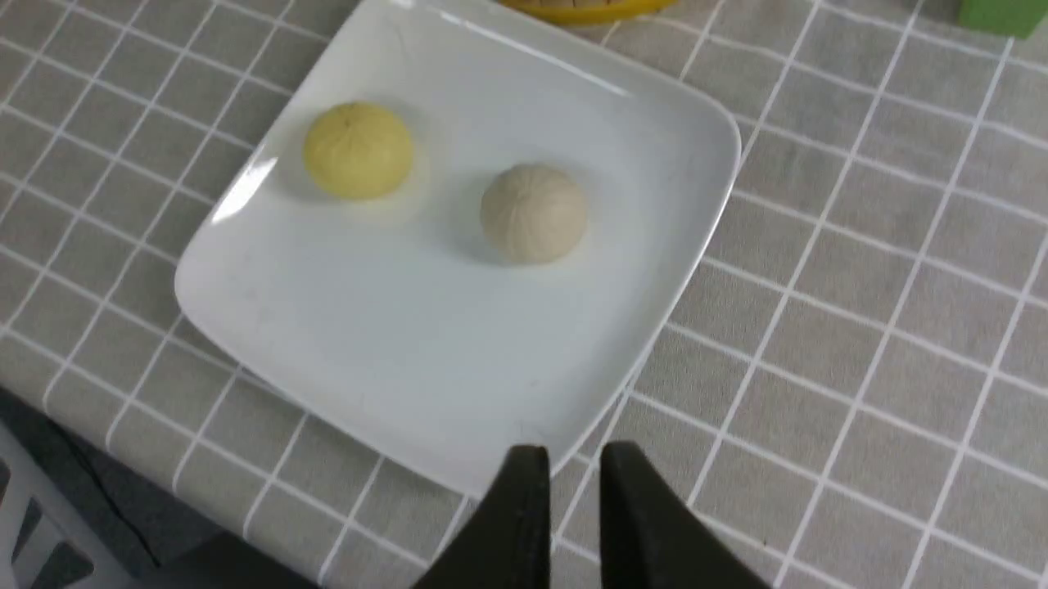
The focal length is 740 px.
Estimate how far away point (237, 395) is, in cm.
40.9
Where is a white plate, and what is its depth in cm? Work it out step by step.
Location: (460, 357)
Edge pixels: (340, 427), (574, 37)
Span in the image = sqrt((574 - 340)^2 + (427 - 37)^2) = 455 px
Actual span: about 24.1 cm
Depth = focal length * actual span / span in the image = 740 * 24.1 / 455 = 39.2 cm
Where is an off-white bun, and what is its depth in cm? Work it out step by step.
Location: (533, 203)
Edge pixels: (481, 214), (586, 214)
Span in the image = 586 - 481 = 105 px
Actual span: about 5.2 cm
Depth = focal length * actual span / span in the image = 740 * 5.2 / 105 = 36.6 cm
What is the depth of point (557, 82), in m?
0.408
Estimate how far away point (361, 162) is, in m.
0.377
